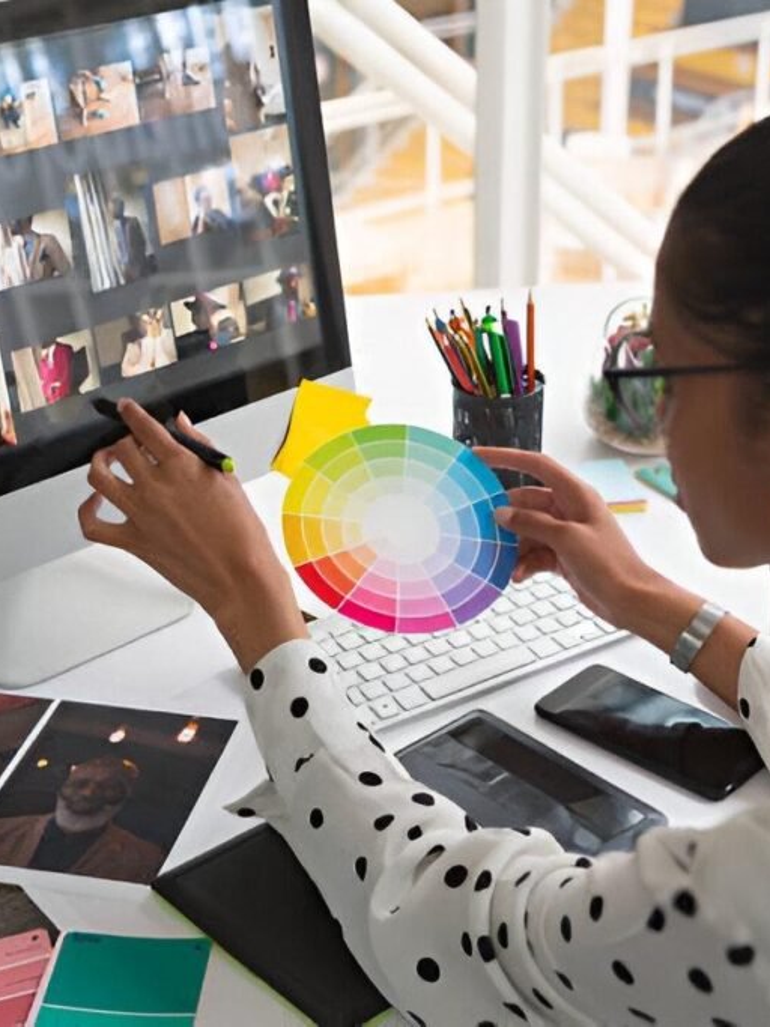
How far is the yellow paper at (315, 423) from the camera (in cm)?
117.9
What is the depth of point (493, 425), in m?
1.237
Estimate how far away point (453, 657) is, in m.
1.113
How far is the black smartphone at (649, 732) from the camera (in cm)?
102.3
